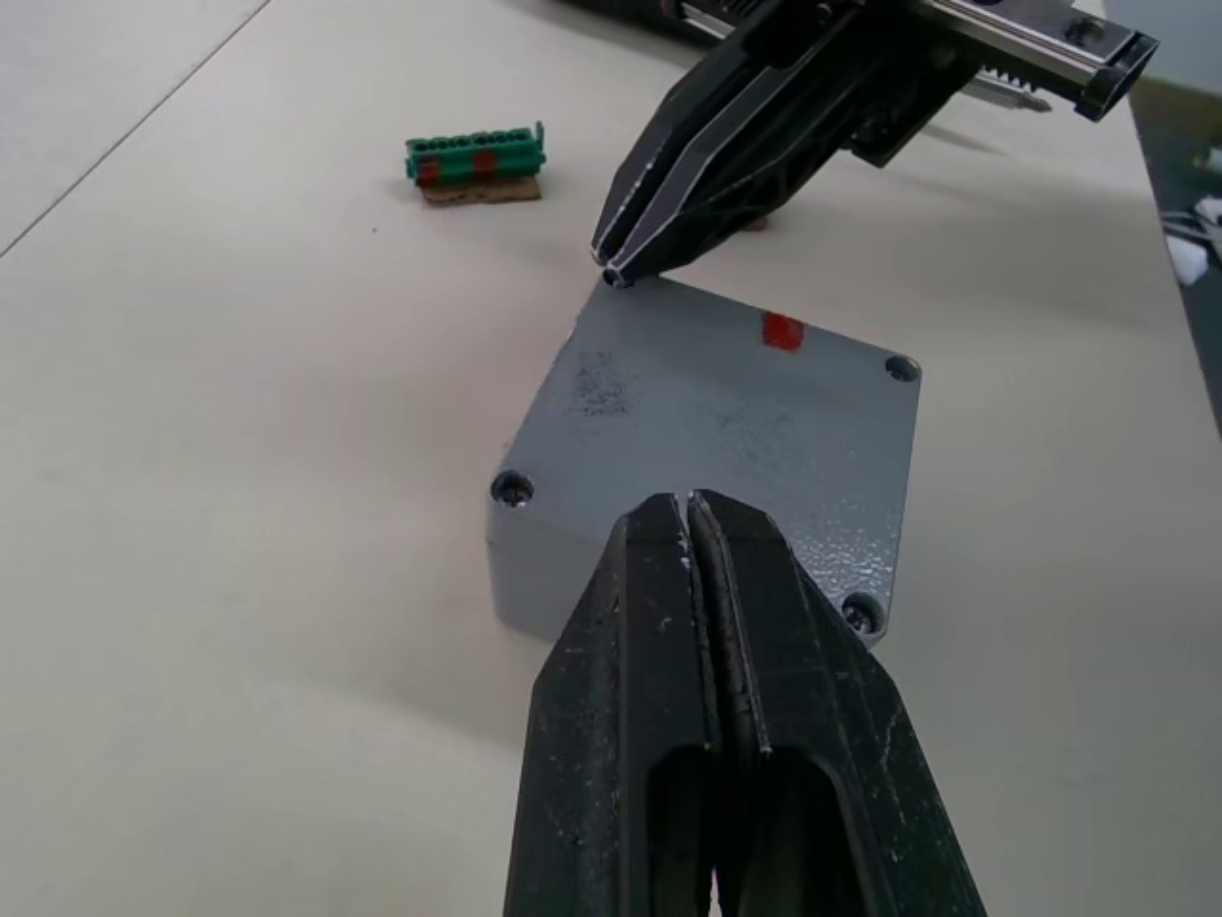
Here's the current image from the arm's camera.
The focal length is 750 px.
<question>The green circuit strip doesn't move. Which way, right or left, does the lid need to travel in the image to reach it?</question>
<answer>left</answer>
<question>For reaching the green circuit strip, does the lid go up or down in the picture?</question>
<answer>up</answer>
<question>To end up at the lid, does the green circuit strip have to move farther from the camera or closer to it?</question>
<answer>closer</answer>
